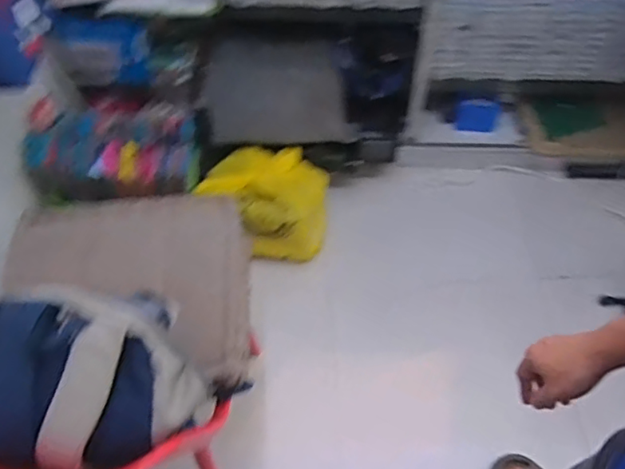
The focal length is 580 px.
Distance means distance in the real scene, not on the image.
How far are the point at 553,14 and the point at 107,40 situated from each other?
110.3 cm

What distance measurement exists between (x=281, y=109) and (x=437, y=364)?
0.801 m

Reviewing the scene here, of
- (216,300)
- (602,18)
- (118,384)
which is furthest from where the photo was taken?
(602,18)

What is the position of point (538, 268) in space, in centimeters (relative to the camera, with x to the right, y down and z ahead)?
(64.9, 9.6, 165.3)

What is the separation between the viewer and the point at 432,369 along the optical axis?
156.8 cm

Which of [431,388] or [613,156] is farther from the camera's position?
[613,156]

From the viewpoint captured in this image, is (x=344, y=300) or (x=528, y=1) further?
(x=344, y=300)

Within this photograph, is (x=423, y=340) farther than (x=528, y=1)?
Yes

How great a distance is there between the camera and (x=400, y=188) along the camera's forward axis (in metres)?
1.731

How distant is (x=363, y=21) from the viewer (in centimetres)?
144.6

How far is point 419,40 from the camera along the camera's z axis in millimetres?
1488

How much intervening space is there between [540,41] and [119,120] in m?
1.085

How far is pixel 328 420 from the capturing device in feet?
4.917

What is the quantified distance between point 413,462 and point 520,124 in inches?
40.03

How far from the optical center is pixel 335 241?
167.8 cm

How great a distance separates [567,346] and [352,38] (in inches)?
42.32

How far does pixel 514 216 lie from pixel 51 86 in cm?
131.7

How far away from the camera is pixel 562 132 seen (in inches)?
71.20

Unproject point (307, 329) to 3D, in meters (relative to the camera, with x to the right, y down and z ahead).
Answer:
(-0.013, 0.260, 1.595)

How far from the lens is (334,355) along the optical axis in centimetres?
157.8

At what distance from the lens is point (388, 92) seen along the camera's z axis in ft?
4.940

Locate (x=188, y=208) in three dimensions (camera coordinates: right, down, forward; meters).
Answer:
(-0.248, -0.053, 1.172)

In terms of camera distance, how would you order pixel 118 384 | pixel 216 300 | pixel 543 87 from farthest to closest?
pixel 543 87 > pixel 216 300 > pixel 118 384
